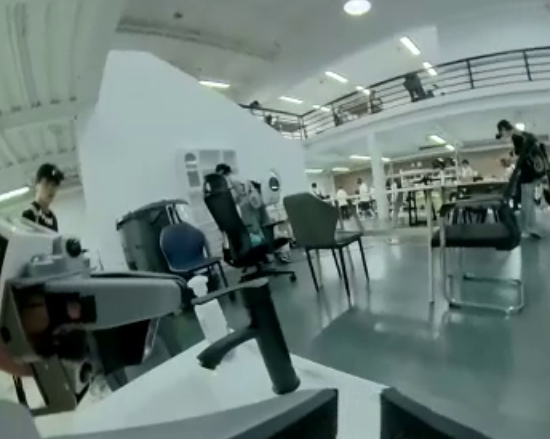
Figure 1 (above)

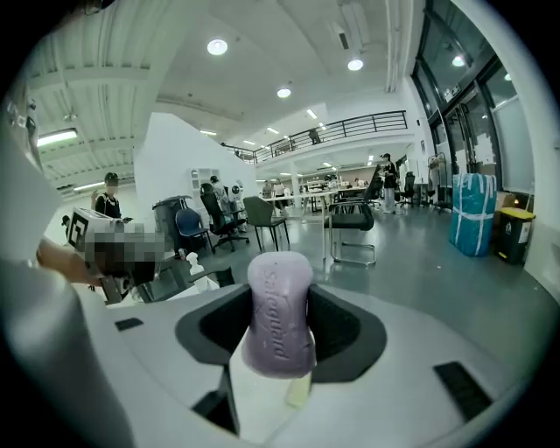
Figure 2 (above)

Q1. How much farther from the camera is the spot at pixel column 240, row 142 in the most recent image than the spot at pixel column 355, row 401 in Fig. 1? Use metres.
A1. 7.20 m

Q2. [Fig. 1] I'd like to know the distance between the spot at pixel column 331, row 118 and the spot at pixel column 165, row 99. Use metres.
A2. 4.71 m

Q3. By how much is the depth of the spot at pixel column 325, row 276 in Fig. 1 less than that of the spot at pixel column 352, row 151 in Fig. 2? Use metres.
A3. 2.69 m

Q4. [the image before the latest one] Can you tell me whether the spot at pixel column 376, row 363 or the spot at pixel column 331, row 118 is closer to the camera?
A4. the spot at pixel column 376, row 363

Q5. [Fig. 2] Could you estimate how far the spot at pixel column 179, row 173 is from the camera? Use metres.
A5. 2.78 m

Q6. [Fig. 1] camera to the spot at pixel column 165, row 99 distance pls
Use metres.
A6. 3.70 m

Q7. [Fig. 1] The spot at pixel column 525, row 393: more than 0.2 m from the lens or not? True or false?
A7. true

